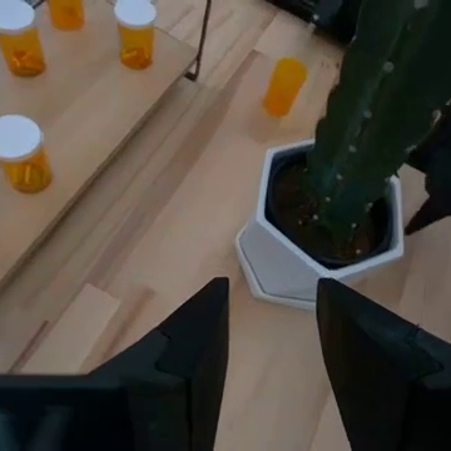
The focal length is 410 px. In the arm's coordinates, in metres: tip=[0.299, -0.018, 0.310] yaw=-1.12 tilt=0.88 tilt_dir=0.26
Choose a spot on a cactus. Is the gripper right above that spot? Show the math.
Cactus: at (419, 35)
Where the gripper would land: (175, 411)
Offset right in the picture ≈ 0.077 m
Offset up in the picture ≈ 0.139 m
Picture right, in the arm's axes = (cos(yaw), sin(yaw)) = (cos(-1.12), sin(-1.12)) = (0.436, -0.900)
Picture up, in the arm's axes = (-sin(yaw), cos(yaw)) = (0.900, 0.436)
Move = offset right × picture right + offset up × picture up = 0.077 × (0.436, -0.900) + 0.139 × (0.900, 0.436) = (0.159, -0.009) m
Target = tip + move = (0.299, -0.018) + (0.159, -0.009) = (0.458, -0.027) m
Distance to move = √(0.159² + (-0.009)²) = 0.159 m
Lined up (within 0.02 m)? 0.159 ≥ 0.02, so no
